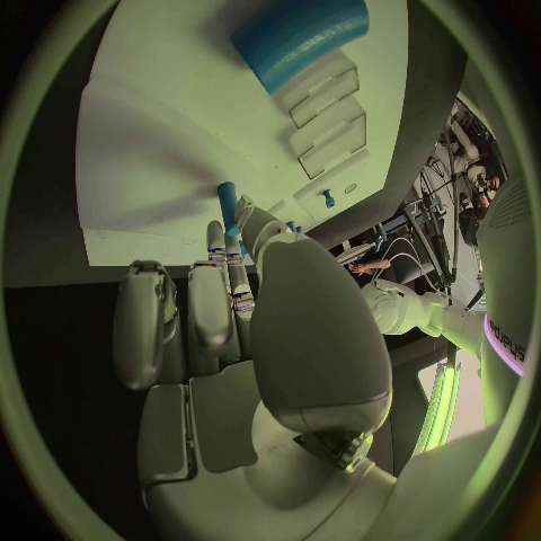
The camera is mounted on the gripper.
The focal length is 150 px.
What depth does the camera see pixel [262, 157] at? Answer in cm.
About 12.6 cm from the camera.
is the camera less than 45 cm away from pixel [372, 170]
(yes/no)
Yes.
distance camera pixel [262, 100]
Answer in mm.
It's about 79 mm away.
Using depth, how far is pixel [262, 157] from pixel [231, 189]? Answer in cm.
Close to 3.8 cm.
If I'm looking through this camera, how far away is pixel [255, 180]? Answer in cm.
Its depth is about 15.1 cm.
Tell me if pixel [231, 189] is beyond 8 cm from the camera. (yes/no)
Yes.
